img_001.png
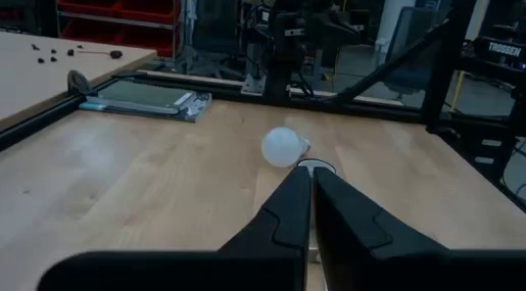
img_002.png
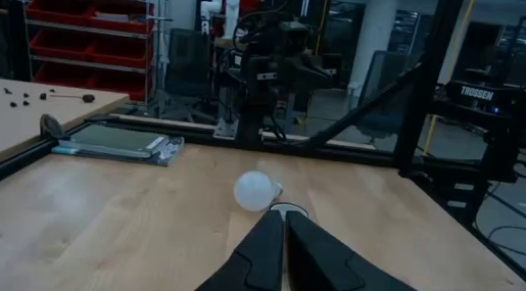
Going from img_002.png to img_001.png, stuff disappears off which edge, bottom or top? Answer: Top
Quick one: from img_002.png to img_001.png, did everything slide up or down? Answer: Up
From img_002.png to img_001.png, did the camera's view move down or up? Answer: Down
